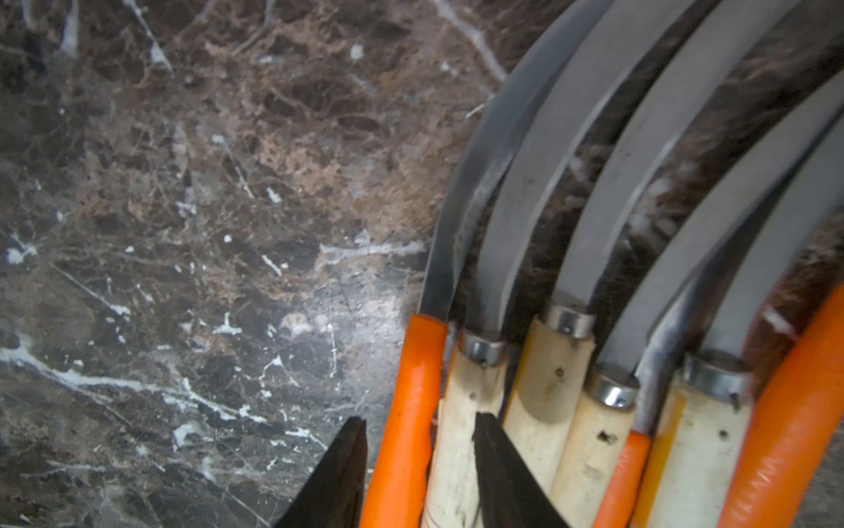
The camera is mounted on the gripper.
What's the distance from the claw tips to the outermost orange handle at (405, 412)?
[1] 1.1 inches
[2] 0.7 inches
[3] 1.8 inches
[1] 1.1 inches
